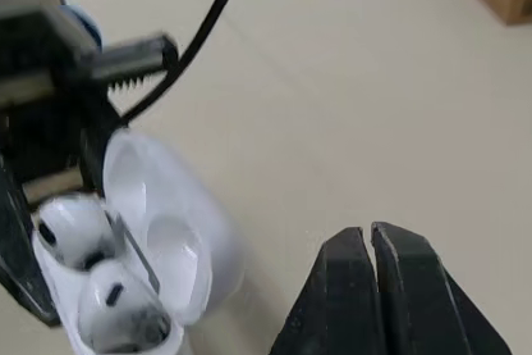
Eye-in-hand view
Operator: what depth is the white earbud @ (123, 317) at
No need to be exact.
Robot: About 9 centimeters.
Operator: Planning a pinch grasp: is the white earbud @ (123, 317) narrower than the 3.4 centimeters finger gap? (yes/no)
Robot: Yes.
